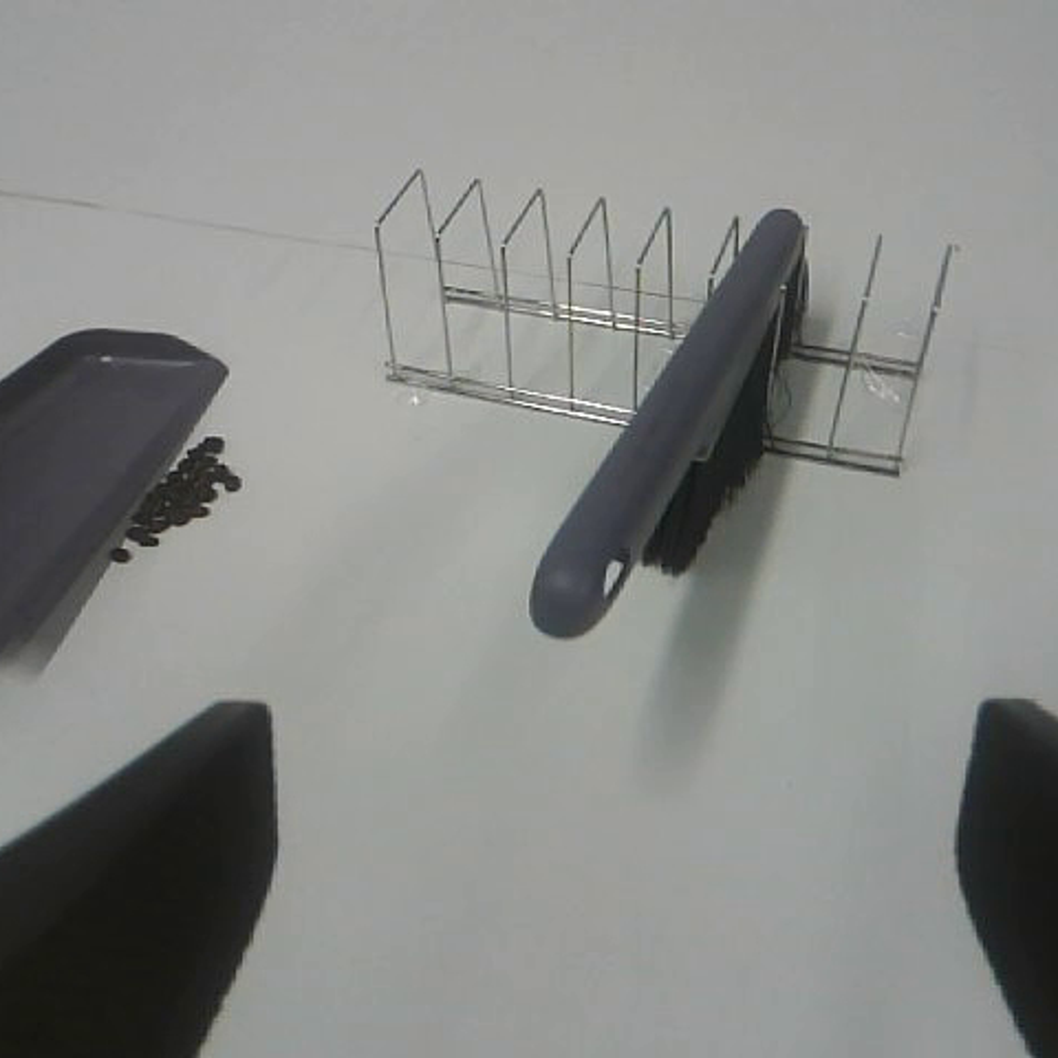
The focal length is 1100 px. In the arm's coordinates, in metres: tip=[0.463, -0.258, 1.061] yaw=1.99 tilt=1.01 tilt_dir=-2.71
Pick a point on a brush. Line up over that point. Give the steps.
Brush: at (675, 422)
Where the gripper would land: below the picture
Error right in the picture ≈ 0.027 m
Error up in the picture ≈ 0.247 m
Picture right, in the arm's axes = (cos(yaw), sin(yaw)) = (cos(1.99), sin(1.99)) = (-0.407, 0.913)
Picture up, in the arm's axes = (-sin(yaw), cos(yaw)) = (-0.913, -0.407)
Move = error right · picture right + error up · picture up = 0.027 · (-0.407, 0.913) + 0.247 · (-0.913, -0.407) = (-0.237, -0.076) m
Goal = tip + move = (0.463, -0.258) + (-0.237, -0.076) = (0.226, -0.334) m
Length of the move = √((-0.237)² + (-0.076)²) = 0.249 m
Lined up already (within 0.02 m)? 0.249 ≥ 0.02, so no
